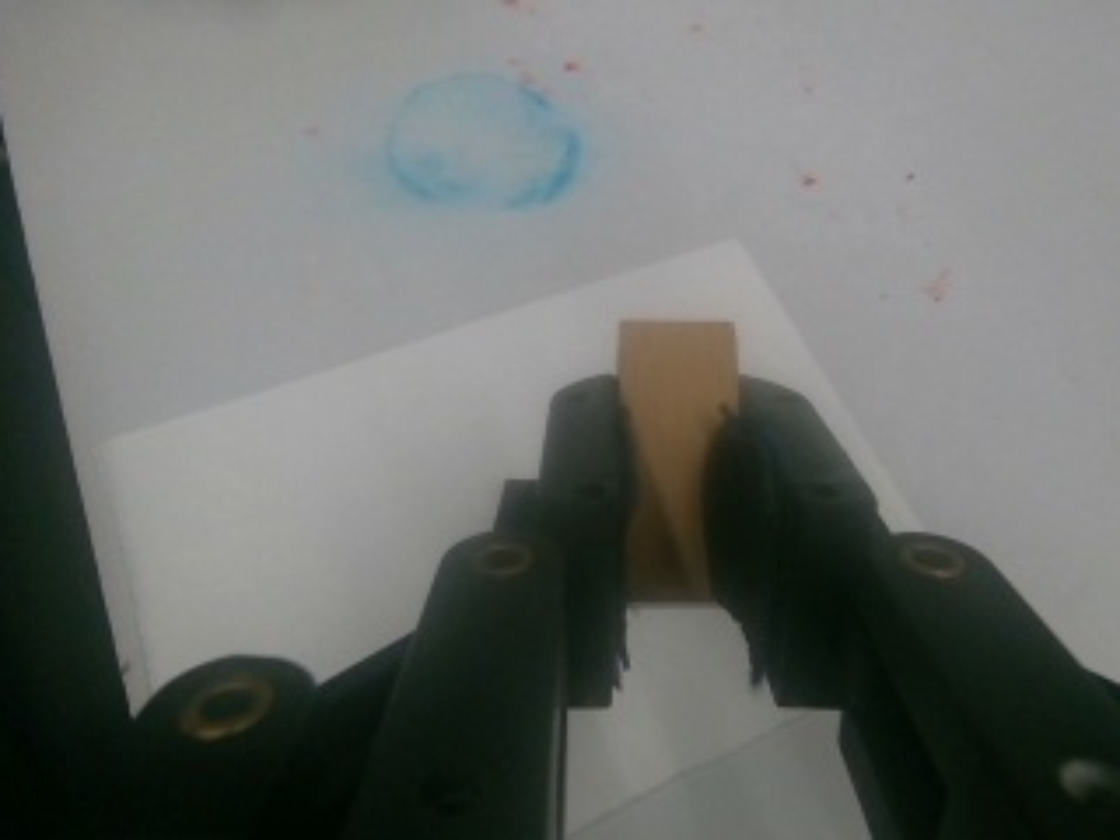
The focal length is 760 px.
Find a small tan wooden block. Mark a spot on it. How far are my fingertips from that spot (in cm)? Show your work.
Where the fingertips would meet: at (670, 478), depth ~ 11.2 cm
Small tan wooden block: at (677, 358), depth ~ 11.1 cm
Ahead = object depth - fingertip depth = 11.1 - 11.2 = -0.1 cm
Right of the fingertips ~ 0.1 cm
Down from the fingertips ~ -1.7 cm
Distance = sqrt(ahead**2 + right**2 + down**2) = sqrt((-0.1)**2 + 0.1**2 + (-1.7)**2) = 1.7 cm
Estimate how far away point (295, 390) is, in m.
0.161
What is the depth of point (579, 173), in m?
0.193
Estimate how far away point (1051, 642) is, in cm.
6.3
